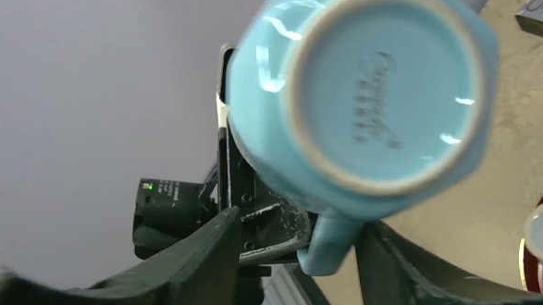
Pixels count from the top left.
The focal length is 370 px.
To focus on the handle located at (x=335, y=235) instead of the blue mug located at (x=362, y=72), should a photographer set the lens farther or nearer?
farther
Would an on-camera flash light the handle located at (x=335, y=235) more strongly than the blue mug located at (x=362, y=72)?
no
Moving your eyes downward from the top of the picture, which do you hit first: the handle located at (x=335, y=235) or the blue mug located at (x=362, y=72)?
the blue mug
